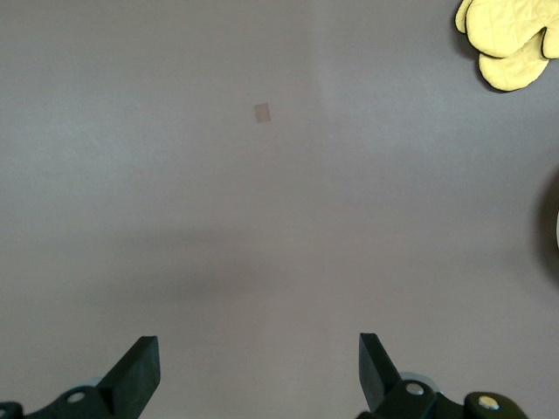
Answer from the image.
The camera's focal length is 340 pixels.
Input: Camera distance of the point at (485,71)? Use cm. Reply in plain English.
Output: From the lens, the point at (485,71) is about 51.8 cm away.
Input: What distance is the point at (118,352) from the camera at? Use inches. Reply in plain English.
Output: From the lens, the point at (118,352) is about 25.1 in away.
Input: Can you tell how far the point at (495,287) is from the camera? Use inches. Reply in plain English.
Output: From where the picture was taken, the point at (495,287) is about 22.8 in away.
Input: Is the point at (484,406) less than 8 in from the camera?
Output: Yep.
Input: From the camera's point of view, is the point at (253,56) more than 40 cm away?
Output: Yep.
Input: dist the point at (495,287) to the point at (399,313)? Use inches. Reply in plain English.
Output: Measured point to point, the point at (495,287) and the point at (399,313) are 6.7 in apart.
